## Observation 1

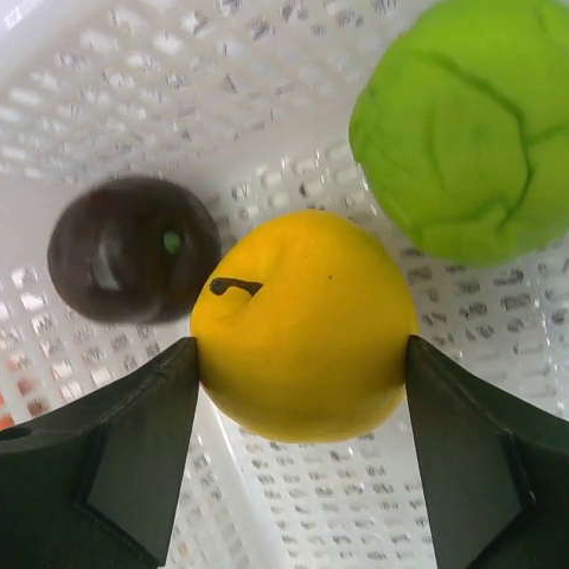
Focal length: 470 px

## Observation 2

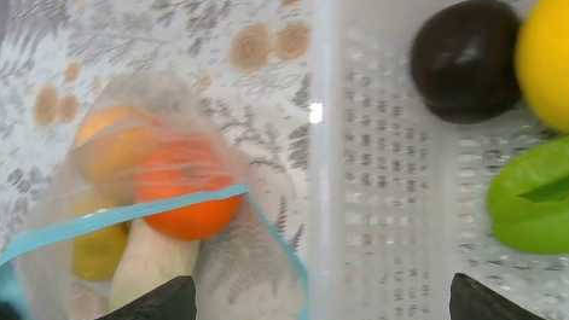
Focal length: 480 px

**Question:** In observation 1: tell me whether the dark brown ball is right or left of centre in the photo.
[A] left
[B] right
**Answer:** A

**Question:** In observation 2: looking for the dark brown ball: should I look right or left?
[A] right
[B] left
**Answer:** A

